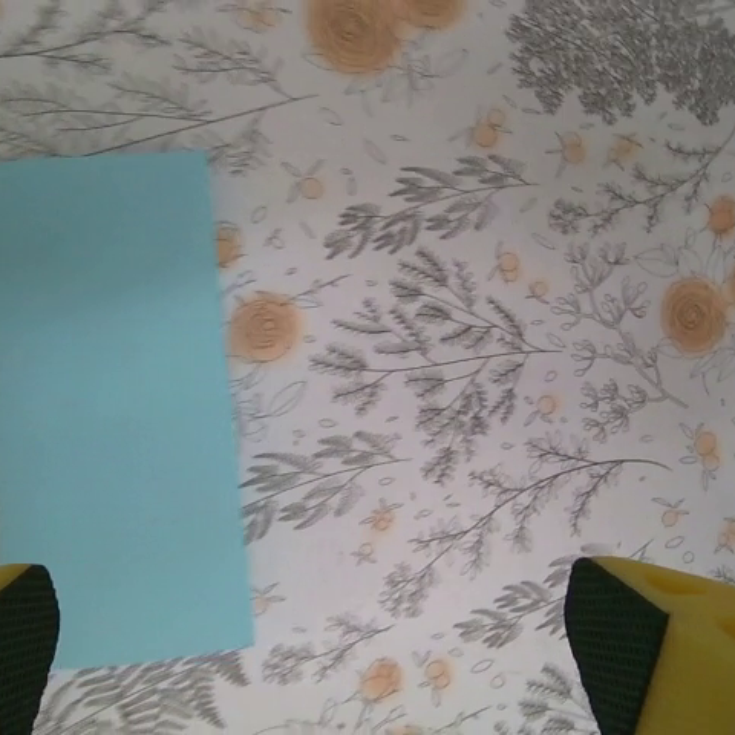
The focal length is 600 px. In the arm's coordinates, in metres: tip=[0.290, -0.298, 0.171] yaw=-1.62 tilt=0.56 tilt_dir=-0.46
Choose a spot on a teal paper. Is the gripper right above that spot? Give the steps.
Teal paper: at (94, 268)
Where the gripper would land: (215, 474)
Gap right in the image ≈ -0.047 m
Gap up in the image ≈ 0.085 m
Image right, in the arm's axes = (cos(yaw), sin(yaw)) = (cos(-1.62), sin(-1.62)) = (-0.049, -0.999)
Image up, in the arm's axes = (-sin(yaw), cos(yaw)) = (0.999, -0.049)
Move = gap right × image right + gap up × image up = -0.047 × (-0.049, -0.999) + 0.085 × (0.999, -0.049) = (0.087, 0.043) m
New position = tip + move = (0.290, -0.298) + (0.087, 0.043) = (0.377, -0.255) m
Distance to move = √(0.087² + 0.043²) = 0.097 m
Lined up (within 0.02 m)? 0.097 ≥ 0.02, so no
